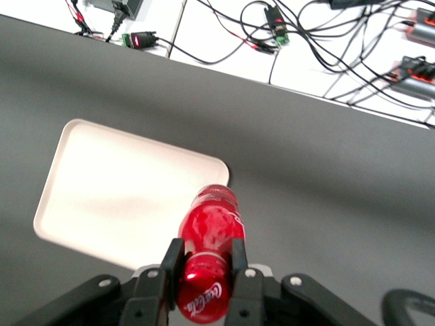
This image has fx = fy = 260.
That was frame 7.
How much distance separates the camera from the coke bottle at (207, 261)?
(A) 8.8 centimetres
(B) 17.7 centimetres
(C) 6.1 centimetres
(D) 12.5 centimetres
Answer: D
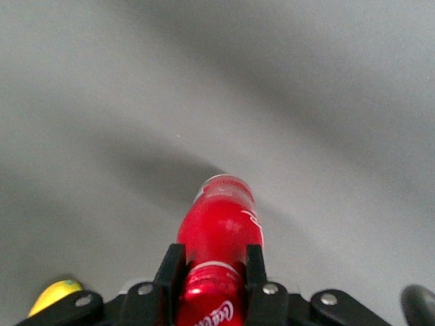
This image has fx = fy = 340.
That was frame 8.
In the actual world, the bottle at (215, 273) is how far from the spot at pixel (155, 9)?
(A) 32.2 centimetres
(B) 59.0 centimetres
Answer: A
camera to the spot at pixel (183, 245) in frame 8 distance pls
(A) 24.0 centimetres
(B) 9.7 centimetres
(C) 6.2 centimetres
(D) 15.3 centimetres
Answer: D
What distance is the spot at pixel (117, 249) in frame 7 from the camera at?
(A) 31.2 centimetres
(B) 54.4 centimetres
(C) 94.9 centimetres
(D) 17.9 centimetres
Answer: B
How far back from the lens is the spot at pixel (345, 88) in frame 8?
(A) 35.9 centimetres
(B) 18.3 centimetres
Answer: A
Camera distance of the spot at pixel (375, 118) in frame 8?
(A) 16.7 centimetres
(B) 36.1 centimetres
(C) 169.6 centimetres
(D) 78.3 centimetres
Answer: B
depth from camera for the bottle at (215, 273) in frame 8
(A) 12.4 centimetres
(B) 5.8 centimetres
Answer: A
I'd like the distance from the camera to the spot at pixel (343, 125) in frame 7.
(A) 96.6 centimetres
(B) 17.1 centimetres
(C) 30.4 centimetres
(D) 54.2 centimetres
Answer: D
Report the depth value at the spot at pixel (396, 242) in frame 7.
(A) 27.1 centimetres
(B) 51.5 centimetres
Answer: B
